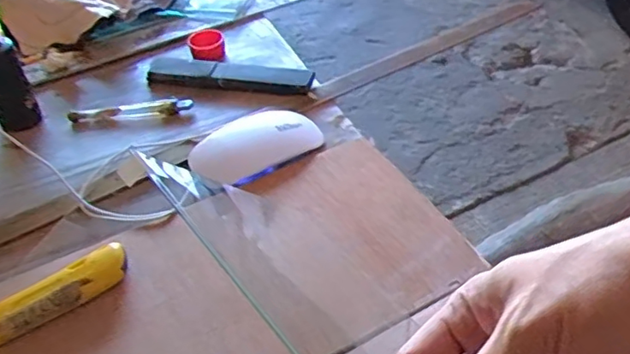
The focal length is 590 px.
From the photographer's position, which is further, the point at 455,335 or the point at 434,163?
the point at 434,163

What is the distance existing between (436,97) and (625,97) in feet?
1.80

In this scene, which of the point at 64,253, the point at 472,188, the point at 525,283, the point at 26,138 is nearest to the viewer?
the point at 525,283

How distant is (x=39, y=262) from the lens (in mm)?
481

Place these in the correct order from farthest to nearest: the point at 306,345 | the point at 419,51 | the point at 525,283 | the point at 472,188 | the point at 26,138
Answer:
the point at 472,188
the point at 419,51
the point at 26,138
the point at 306,345
the point at 525,283

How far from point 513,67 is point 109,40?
155.4 cm

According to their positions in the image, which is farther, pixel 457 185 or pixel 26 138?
pixel 457 185

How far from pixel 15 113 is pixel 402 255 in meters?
0.41

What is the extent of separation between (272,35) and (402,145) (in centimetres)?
103.7

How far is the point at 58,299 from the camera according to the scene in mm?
429

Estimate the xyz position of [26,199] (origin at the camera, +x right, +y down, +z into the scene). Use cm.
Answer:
(-26.2, 2.1, 53.9)

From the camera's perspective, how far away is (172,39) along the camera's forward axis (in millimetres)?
710

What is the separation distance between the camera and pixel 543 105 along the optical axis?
180.3cm

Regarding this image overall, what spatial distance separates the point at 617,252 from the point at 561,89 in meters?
1.80

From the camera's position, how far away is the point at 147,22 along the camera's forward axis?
2.386 feet

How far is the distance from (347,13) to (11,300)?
1.99 metres

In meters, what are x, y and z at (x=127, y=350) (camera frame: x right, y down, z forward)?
(-0.131, 0.121, 0.414)

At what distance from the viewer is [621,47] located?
1977 mm

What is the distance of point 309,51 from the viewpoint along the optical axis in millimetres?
2146

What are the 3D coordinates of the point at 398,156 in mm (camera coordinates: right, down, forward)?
(235, -59, 1671)

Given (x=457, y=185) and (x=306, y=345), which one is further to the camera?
(x=457, y=185)

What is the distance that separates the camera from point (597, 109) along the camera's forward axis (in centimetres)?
174.7

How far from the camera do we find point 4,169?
55.7 centimetres
